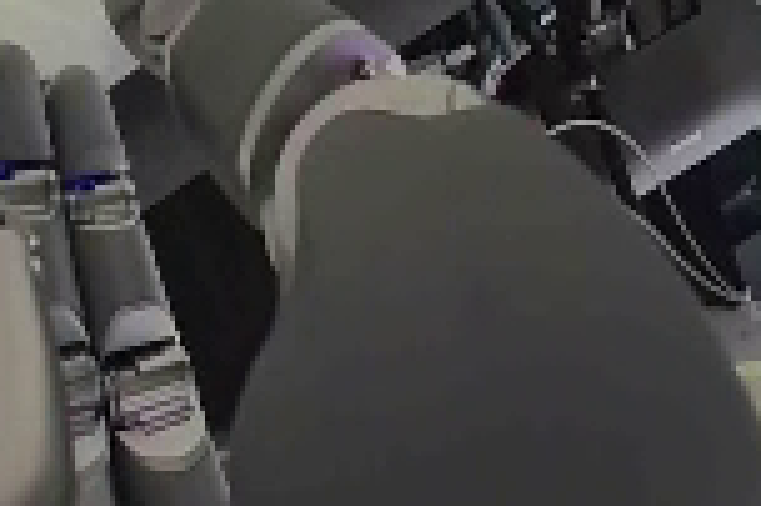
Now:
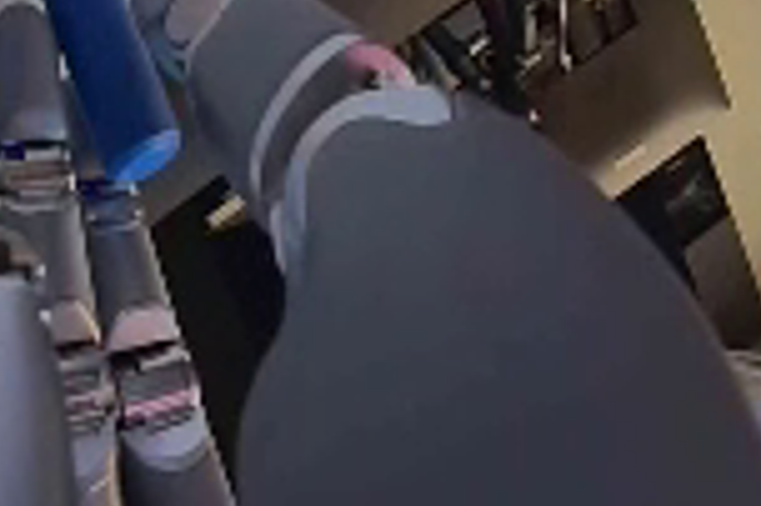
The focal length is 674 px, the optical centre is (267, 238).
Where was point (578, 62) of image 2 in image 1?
[640, 44]
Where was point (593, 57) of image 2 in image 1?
[655, 40]
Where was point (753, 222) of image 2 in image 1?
out of view
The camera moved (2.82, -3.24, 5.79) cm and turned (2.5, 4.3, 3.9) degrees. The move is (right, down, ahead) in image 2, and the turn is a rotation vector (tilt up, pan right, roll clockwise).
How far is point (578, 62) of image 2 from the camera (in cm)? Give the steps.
Same point in image 1: (640, 44)
Lens distortion: too large to triangulate
Depth by eye ≈ 145.8 cm
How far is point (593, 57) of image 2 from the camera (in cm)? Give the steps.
Same point in image 1: (655, 40)
Lens distortion: too large to triangulate
Depth by eye ≈ 144.9 cm
